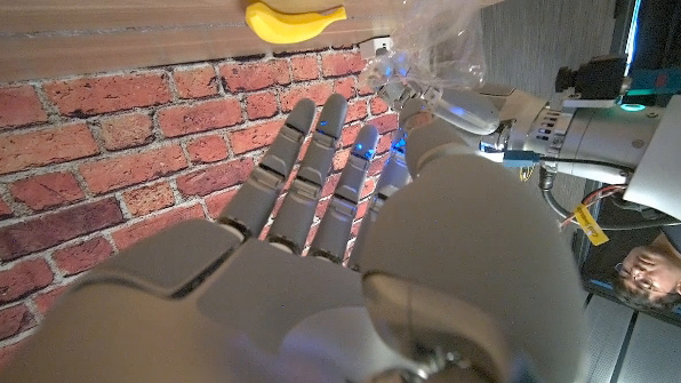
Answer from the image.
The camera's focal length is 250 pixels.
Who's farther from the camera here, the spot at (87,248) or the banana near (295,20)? The spot at (87,248)
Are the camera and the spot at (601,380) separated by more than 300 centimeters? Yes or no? No
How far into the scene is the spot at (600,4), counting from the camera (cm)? 122.9 centimeters
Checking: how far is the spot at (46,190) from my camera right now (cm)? 48.4 centimeters
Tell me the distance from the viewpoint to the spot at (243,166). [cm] 68.6 centimeters
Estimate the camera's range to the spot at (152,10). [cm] 27.5 centimeters
